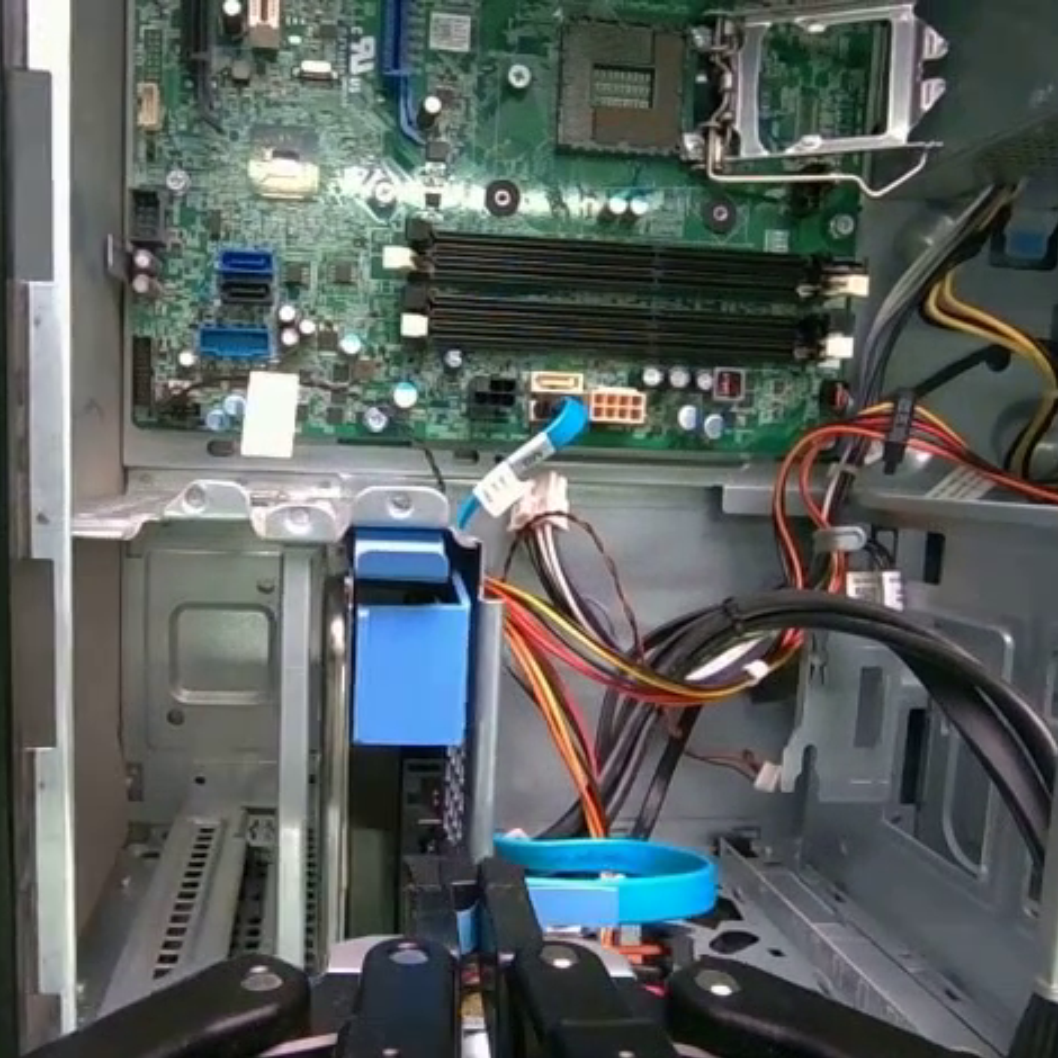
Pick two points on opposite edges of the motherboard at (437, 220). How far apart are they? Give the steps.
True size ≈ 24.3 cm
Endpoints: (129, 213), (854, 230)
Size in pixels = √((854 - 129)² + (230 - 213)²) = 725 px
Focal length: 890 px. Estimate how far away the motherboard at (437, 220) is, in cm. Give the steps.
Depth = focal length · true size / size in pixels = 890 · 24.3 / 725 = 29.8 cm
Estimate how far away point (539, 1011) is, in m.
0.097
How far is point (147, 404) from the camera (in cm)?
28.8
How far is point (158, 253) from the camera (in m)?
0.285
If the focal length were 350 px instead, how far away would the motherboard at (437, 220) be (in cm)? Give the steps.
Depth = focal length · true size / size in pixels = 350 · 24.3 / 725 = 11.7 cm
